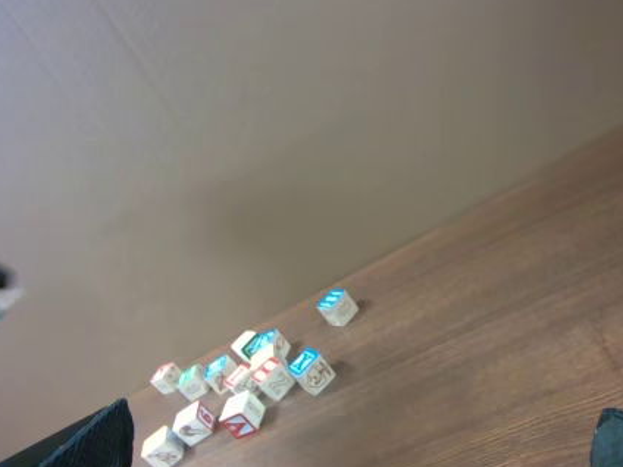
Input: I'd like the distance from the camera to the whitish animal cube at pixel (x=310, y=367).
Output: Around 45.9 cm
Input: For the whitish animal cube at pixel (x=310, y=367), what's the left/right correction for the gripper?
Output: Left: 5.2 cm
